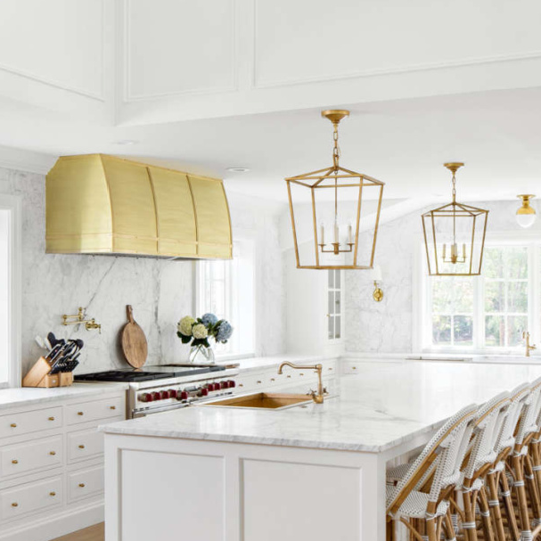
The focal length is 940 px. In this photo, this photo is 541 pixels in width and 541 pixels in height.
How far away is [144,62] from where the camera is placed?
5.26m

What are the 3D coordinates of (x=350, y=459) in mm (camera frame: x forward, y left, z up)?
(3763, -318, -748)

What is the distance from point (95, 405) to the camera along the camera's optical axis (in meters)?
6.16

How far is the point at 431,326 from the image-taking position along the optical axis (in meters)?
10.1

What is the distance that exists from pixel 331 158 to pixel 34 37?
262 centimetres

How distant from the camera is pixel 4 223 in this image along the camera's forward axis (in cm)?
618

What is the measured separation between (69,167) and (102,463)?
6.62ft

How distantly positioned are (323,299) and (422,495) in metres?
5.94

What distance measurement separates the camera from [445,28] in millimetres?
4517

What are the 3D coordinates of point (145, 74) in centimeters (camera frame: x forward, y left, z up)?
(525, 70, 110)

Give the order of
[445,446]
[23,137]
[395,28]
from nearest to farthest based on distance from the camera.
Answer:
[445,446] → [395,28] → [23,137]

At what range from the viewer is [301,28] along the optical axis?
4.85m

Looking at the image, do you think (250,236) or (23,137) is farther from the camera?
(250,236)

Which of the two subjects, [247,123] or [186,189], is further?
[186,189]

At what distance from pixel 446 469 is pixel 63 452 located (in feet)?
9.51

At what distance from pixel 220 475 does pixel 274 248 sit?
594 cm

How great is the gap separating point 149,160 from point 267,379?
245 cm

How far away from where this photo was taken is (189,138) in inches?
227

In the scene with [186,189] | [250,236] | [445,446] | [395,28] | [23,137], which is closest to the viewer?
[445,446]

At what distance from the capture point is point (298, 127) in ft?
17.7

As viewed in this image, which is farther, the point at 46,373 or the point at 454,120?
the point at 46,373

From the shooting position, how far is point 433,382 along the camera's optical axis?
6107 millimetres

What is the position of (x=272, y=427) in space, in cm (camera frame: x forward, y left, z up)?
(416, -1, -69)
